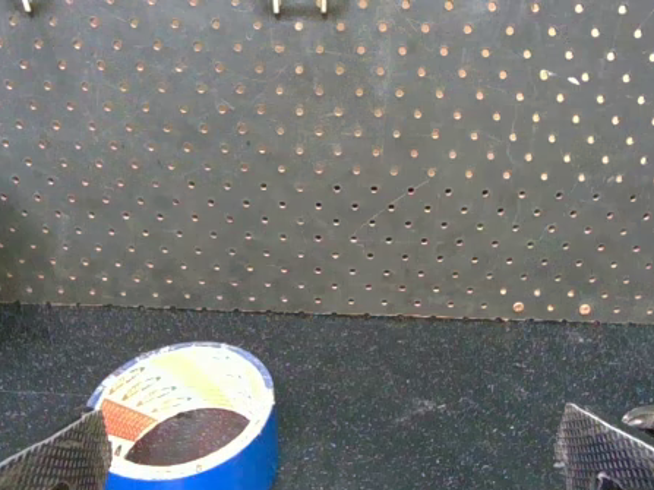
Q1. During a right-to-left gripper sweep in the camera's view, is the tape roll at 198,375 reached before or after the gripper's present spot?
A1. after

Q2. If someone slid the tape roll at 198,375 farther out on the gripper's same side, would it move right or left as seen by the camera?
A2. left

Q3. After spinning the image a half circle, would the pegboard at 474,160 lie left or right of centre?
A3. left

